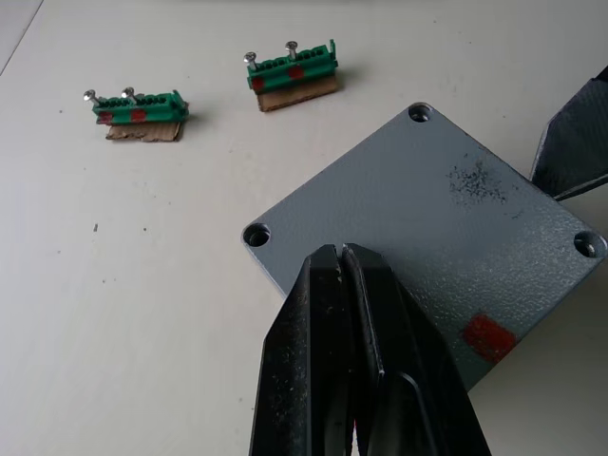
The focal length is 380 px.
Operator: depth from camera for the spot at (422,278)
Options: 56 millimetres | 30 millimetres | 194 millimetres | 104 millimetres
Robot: 104 millimetres
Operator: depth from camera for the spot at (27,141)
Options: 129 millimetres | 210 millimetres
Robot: 210 millimetres
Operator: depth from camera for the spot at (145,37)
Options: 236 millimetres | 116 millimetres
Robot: 236 millimetres
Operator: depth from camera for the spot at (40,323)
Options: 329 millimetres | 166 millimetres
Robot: 166 millimetres
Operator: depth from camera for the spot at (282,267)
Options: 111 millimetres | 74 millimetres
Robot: 111 millimetres
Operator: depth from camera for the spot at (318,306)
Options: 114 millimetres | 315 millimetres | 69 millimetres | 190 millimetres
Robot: 69 millimetres
